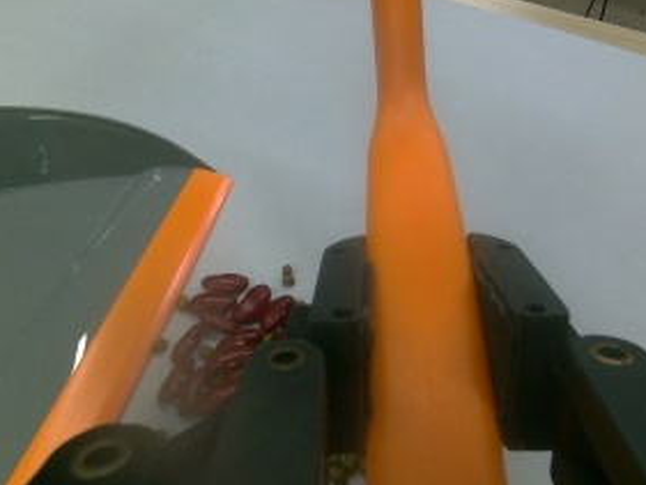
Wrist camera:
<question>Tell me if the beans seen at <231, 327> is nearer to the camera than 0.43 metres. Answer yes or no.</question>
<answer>yes</answer>
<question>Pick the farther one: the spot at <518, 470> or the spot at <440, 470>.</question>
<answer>the spot at <518, 470></answer>
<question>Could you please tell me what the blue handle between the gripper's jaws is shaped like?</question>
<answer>It's orange, not blue; long, narrowing towards the top</answer>
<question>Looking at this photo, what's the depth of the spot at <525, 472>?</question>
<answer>0.128 metres</answer>
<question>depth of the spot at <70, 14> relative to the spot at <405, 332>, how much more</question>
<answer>0.284 metres</answer>
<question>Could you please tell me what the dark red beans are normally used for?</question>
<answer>Cooking and eating</answer>
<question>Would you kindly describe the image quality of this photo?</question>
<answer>The photo is somewhat soft and grainy, with fairly dim, even lighting.</answer>
